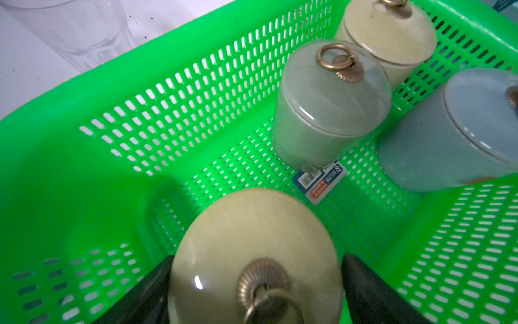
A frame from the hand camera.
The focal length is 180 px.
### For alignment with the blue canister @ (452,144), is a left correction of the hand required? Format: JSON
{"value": false}

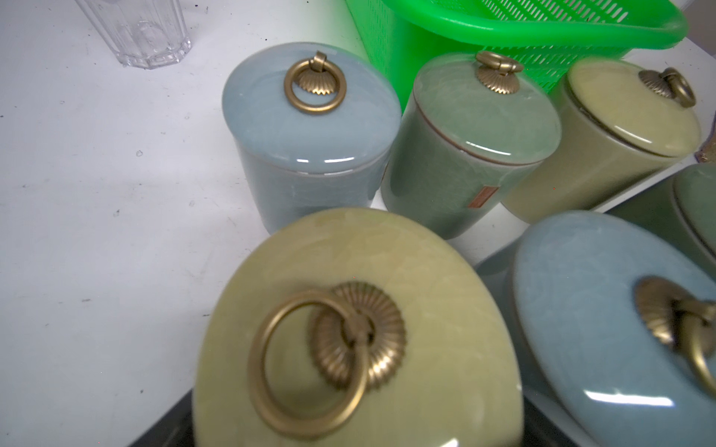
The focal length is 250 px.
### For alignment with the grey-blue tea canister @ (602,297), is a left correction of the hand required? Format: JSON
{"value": false}

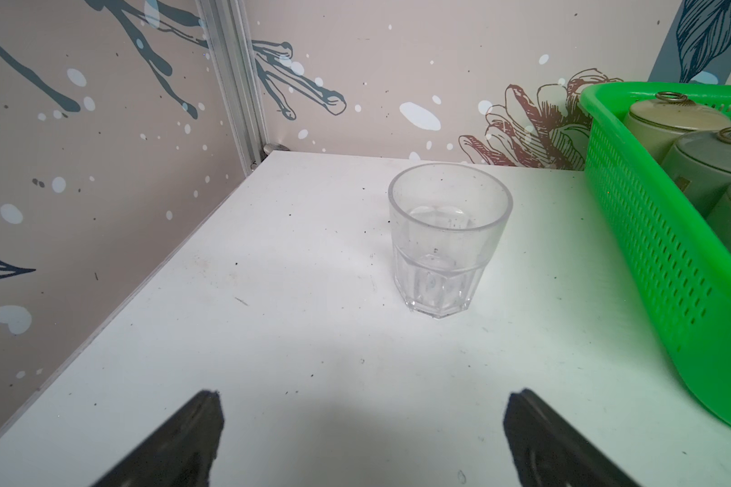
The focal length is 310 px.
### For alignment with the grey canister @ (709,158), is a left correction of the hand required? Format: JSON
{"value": false}

